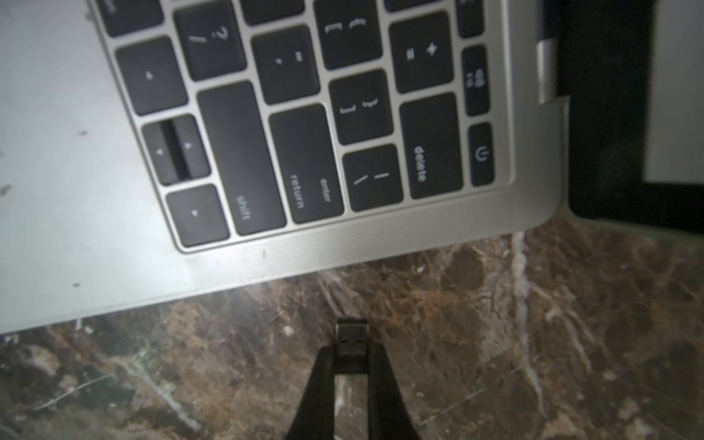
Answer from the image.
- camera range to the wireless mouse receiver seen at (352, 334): 95 millimetres
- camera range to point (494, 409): 106 millimetres
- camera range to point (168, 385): 103 millimetres
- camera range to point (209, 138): 72 millimetres
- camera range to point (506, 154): 73 millimetres
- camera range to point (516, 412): 106 millimetres
